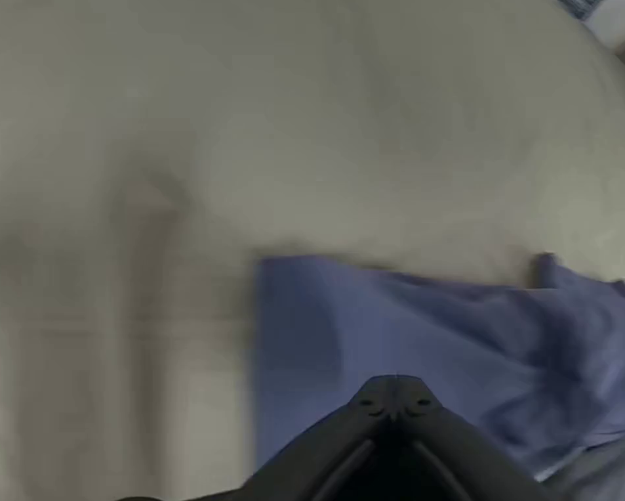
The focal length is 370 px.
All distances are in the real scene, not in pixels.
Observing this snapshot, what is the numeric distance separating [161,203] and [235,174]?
1.73 inches

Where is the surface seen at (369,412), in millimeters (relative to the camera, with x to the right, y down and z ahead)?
(12, 40, 85)

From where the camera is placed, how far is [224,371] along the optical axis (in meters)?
0.165

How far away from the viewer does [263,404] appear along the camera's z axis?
0.548ft

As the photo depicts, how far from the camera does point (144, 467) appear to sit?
0.136 meters

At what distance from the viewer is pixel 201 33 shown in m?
0.222

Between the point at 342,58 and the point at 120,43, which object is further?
the point at 342,58

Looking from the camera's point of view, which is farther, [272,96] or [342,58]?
[342,58]

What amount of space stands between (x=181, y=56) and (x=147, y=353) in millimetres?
174

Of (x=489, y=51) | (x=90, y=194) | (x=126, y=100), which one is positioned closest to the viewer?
(x=90, y=194)

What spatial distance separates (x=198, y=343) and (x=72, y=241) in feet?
0.247

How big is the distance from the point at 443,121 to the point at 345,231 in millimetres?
154

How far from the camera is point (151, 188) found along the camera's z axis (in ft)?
0.585

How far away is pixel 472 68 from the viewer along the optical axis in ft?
1.153

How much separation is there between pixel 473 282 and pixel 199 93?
0.218 m

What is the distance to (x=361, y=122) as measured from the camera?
0.825 ft

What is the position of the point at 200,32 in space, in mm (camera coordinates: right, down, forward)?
(-84, -144, 223)

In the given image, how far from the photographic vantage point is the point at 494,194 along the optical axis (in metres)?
0.285

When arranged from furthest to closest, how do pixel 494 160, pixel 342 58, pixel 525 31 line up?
pixel 525 31
pixel 494 160
pixel 342 58

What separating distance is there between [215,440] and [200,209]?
109 mm

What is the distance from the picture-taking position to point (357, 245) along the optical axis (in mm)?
215

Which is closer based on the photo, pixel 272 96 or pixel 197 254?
pixel 197 254

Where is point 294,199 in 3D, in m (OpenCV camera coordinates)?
(-0.010, -0.028, 0.209)
